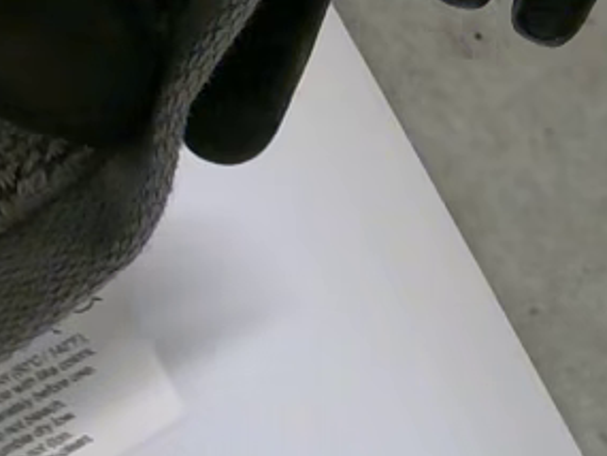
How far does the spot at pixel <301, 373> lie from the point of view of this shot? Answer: Roughly 331mm.
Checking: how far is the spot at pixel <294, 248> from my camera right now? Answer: Roughly 382mm.
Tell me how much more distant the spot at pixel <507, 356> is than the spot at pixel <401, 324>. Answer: Roughly 124mm.
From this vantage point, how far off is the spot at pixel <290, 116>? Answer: Roughly 453mm.
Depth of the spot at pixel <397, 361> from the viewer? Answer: Roughly 412mm.
